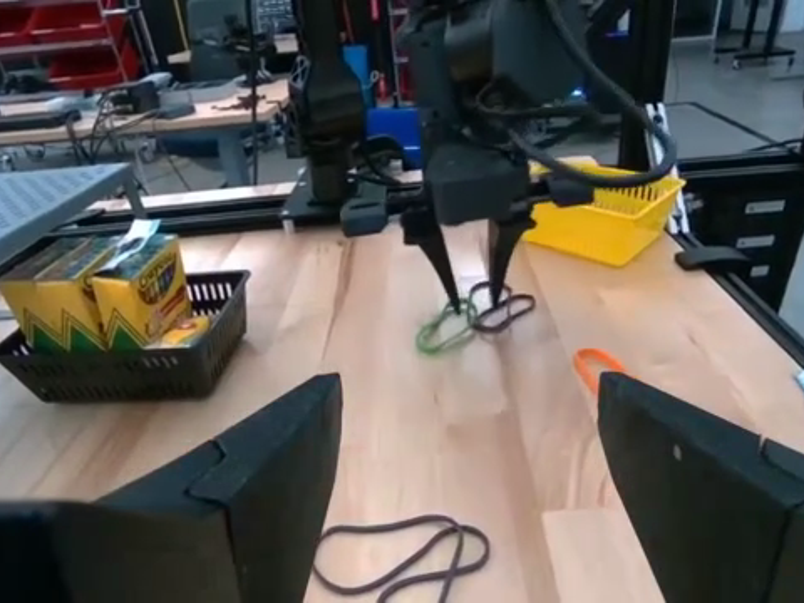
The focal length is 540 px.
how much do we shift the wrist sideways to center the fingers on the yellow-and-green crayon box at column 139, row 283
Probably 19.8 cm left.
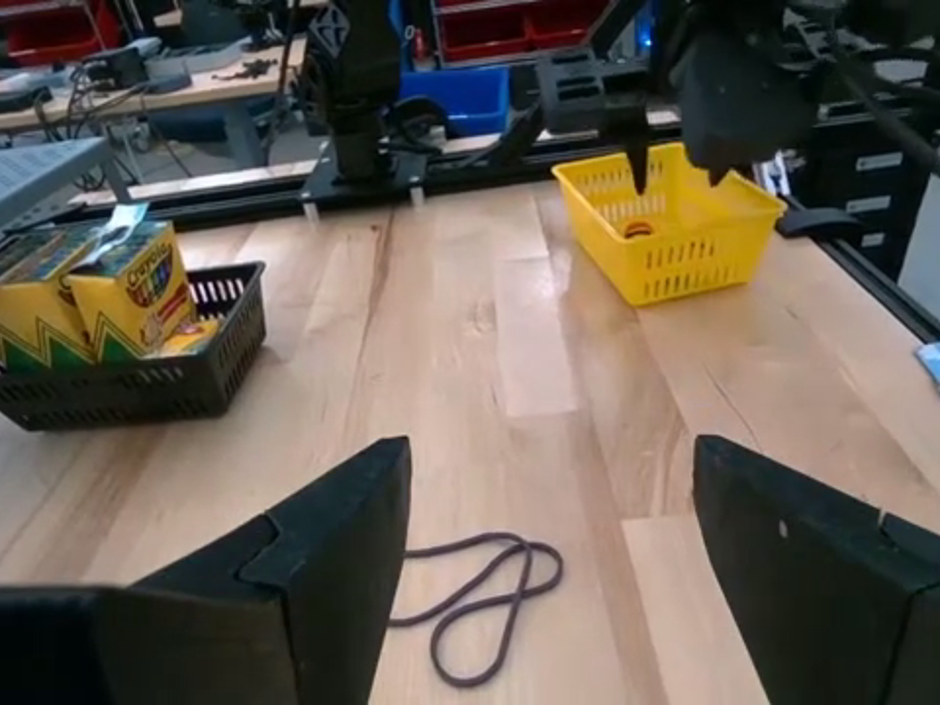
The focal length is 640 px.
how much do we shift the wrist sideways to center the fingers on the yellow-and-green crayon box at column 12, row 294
Probably 27.3 cm left.
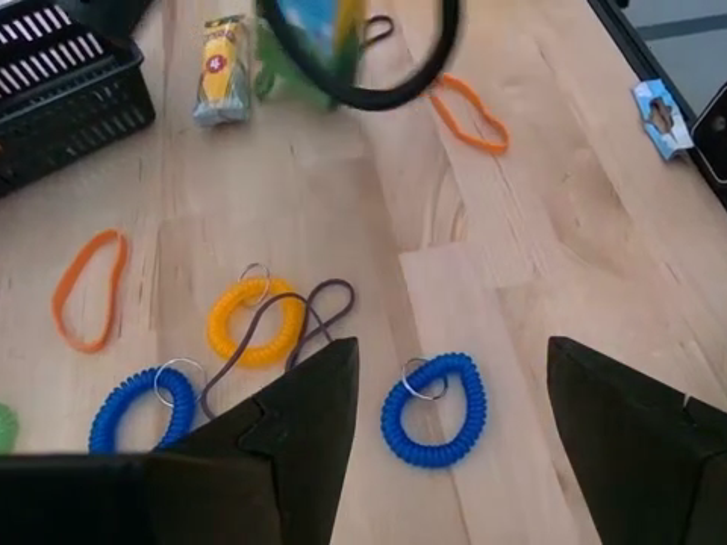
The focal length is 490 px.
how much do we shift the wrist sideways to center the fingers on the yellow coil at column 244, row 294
Probably 10.3 cm left.
